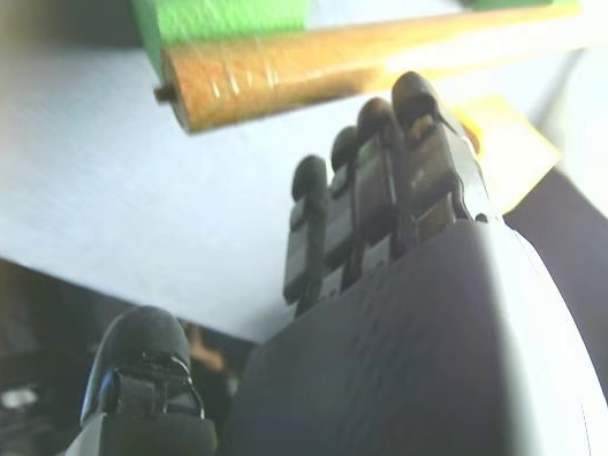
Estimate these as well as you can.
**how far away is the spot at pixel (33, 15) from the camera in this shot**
~17.3 cm.

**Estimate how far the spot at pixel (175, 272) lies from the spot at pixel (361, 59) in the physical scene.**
~28.5 cm.

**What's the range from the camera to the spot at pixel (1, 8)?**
~16.7 cm.

